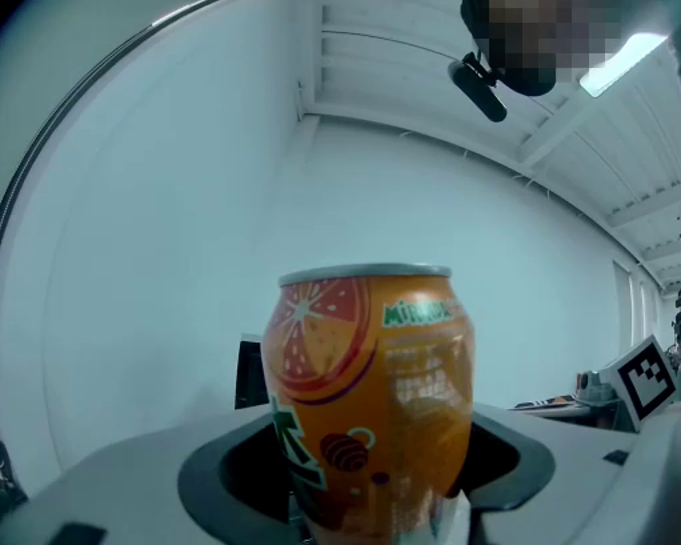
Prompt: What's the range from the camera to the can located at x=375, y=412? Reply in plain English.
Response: About 5 centimetres from the camera.

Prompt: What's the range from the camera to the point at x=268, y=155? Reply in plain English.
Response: About 116 centimetres from the camera.

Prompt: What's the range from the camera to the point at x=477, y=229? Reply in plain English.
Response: About 135 centimetres from the camera.

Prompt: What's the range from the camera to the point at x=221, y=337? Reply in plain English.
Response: About 87 centimetres from the camera.

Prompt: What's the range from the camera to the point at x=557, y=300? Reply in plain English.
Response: About 121 centimetres from the camera.

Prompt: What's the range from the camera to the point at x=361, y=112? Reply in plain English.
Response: About 145 centimetres from the camera.

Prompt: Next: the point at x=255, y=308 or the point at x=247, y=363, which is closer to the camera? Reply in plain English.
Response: the point at x=247, y=363

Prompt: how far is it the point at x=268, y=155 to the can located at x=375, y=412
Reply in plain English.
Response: approx 142 centimetres

